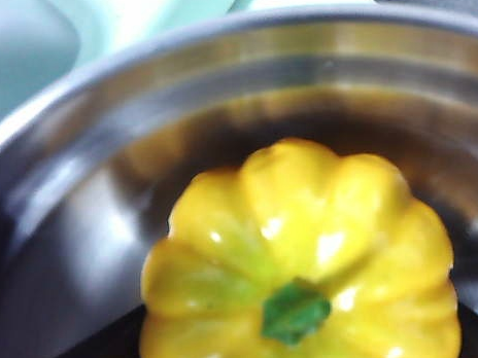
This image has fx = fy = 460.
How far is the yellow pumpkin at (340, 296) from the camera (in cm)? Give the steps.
Actual span ≈ 6.8 cm
Opposite edges: (142, 296), (454, 296)
Span in pixels = 454 − 142 = 312 px
Distance = focal length × actual span ÷ span in pixels = 460 × 6.8 ÷ 312 = 10.0 cm
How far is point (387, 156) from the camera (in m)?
0.130
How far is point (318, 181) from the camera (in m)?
0.101
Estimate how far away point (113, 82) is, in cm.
9.6
